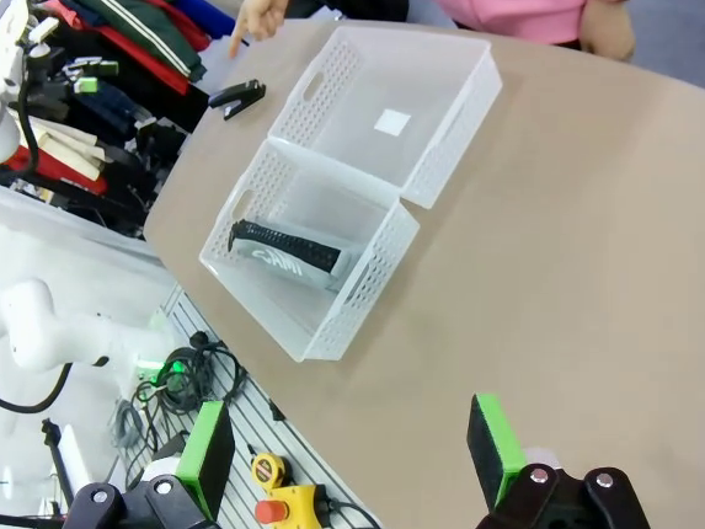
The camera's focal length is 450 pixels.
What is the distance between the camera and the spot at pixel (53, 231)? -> 158.7 cm
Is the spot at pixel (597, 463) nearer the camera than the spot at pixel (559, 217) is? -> Yes
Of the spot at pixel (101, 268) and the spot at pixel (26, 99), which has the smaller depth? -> The spot at pixel (26, 99)
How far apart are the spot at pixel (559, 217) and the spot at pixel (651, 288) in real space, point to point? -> 12.3 cm
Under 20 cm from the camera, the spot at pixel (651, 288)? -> No
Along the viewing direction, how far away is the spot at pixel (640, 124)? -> 39.7 cm
